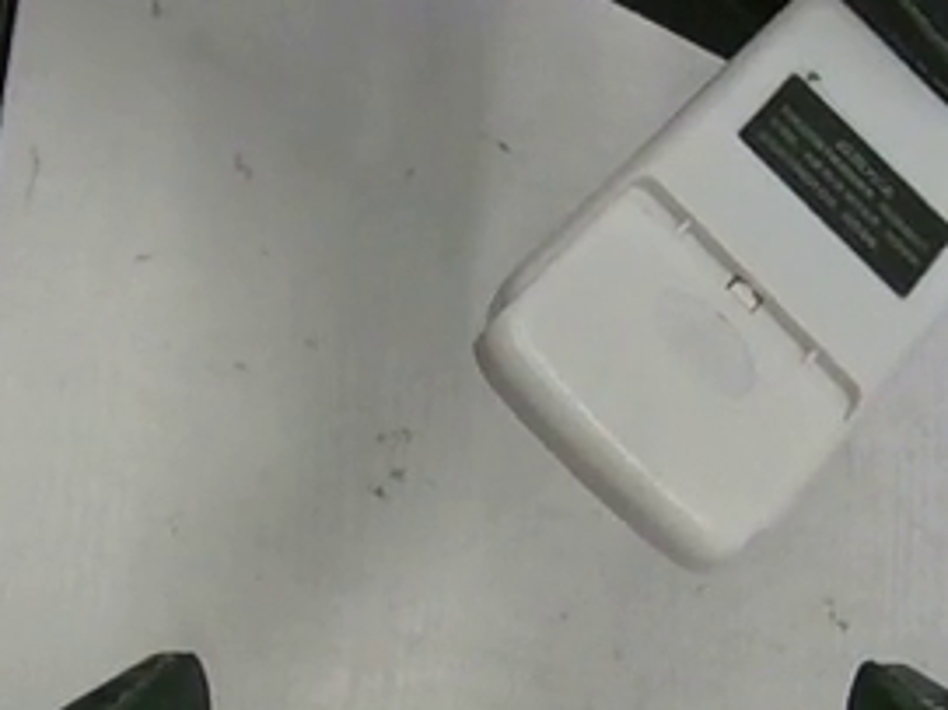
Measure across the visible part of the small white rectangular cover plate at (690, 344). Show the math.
Physical span: about 5.1 cm
Opposite edges: (701, 94), (931, 324)
Span in pixels = sqrt((931 - 701)^2 + (324 - 94)^2) = 325 px
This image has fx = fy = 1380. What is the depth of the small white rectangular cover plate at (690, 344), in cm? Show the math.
Depth = focal length * physical span / span in pixels = 1380 * 5.1 / 325 = 21.7 cm
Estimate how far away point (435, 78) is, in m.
0.418
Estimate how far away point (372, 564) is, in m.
0.394
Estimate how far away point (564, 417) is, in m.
0.204
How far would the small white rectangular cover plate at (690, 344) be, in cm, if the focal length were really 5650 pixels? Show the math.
Depth = focal length * physical span / span in pixels = 5650 * 5.1 / 325 = 88.7 cm
